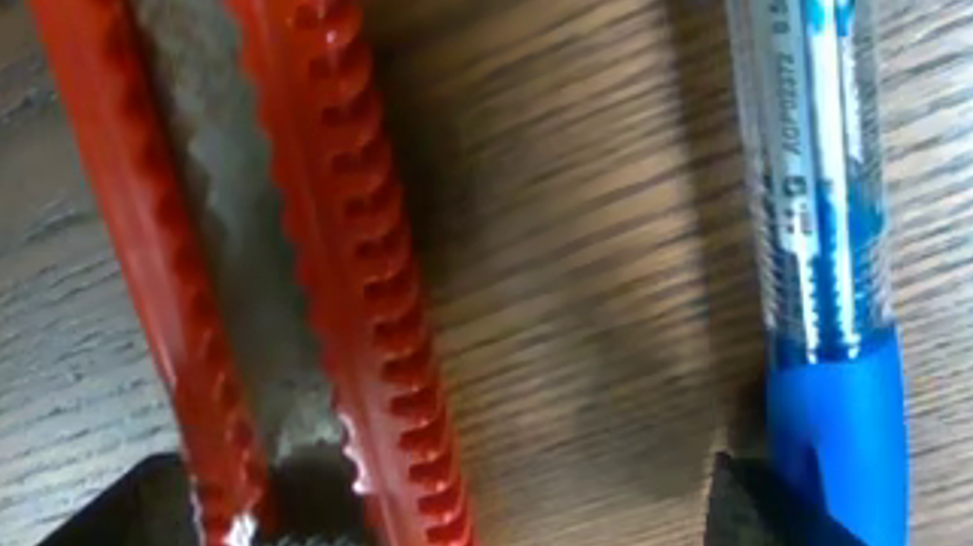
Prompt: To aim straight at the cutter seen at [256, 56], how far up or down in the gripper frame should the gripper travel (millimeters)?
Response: A correction of 44 millimetres up.

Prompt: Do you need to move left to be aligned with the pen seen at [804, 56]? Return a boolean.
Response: False

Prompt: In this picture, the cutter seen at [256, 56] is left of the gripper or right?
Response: Going by the photo, left.

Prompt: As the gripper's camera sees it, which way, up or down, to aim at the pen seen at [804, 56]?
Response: Direction: up.

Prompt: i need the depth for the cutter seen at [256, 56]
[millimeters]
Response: It's 79 millimetres away.

